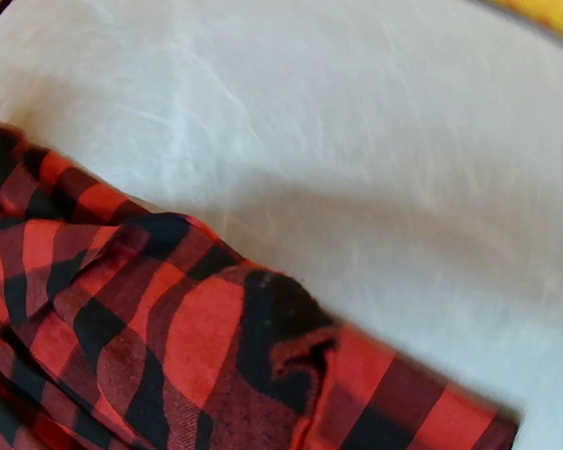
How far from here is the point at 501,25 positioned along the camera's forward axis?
0.35m

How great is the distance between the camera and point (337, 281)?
0.29 metres

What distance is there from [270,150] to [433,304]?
163mm

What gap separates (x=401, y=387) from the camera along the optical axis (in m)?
0.26

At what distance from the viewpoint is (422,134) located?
1.053ft

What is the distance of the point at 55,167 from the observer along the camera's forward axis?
347mm

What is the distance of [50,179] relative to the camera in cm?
34.0

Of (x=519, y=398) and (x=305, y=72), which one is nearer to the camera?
(x=519, y=398)

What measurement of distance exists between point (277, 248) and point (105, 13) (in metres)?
0.35

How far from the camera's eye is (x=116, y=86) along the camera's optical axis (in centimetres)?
37.9

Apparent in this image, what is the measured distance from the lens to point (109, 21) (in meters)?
0.42

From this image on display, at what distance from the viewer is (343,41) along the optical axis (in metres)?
0.36

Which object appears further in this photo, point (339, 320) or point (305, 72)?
point (305, 72)

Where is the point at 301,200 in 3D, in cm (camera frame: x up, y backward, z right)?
(1.8, -31.5, 1.4)

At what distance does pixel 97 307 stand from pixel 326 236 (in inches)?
6.34

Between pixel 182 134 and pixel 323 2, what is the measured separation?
189mm

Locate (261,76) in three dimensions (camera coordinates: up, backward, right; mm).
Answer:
(127, -358, -16)

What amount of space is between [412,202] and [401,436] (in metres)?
0.16

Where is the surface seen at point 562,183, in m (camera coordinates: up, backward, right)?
(0.037, -0.293, 0.223)

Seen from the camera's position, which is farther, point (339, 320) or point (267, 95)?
point (267, 95)

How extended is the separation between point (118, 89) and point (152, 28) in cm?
8.1
